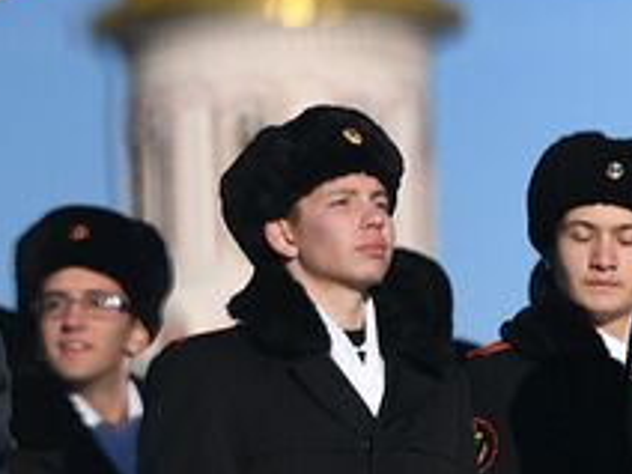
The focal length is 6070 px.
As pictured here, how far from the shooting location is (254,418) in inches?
473

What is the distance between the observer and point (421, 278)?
12388 millimetres

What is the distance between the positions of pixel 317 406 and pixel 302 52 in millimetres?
67208

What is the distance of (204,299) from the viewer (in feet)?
245

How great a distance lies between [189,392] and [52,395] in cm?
166

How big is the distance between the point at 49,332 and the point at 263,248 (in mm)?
1598

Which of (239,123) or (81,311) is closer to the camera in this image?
(81,311)

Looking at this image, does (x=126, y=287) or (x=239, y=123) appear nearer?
(x=126, y=287)

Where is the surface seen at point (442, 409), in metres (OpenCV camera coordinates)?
(0.25, 0.34, 12.09)

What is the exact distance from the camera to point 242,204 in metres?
12.3

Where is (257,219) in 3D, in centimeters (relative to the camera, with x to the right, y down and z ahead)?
(-12, -4, 1225)

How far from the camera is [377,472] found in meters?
12.0

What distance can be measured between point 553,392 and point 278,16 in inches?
2607

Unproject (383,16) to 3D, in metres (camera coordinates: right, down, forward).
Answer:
(0.88, -2.89, 79.53)

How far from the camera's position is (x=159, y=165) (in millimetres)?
77605

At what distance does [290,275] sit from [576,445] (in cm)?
97

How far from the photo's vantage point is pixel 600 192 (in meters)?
12.9

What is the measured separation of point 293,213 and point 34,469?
1603 mm

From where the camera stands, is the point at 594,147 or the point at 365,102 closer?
the point at 594,147

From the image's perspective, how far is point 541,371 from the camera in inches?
512

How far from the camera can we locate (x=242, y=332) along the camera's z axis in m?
12.2
